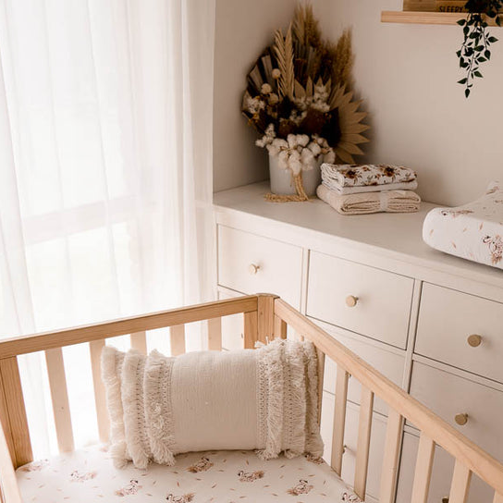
How distant is the dried flower arrangement at <305, 99> from the folded muslin wrap at <370, 201>? In centimetres, please. 36 centimeters
What does the folded muslin wrap at <370, 201> measure lengthwise? In centimetres, please. 28 centimeters
Tell me the actual length of the fringed cushion at <213, 402>. In centimetres, please. 48 centimeters
The white ceramic vase at <287, 179> from the fringed cushion at <213, 402>, distance? In centimetres, please. 84 centimeters
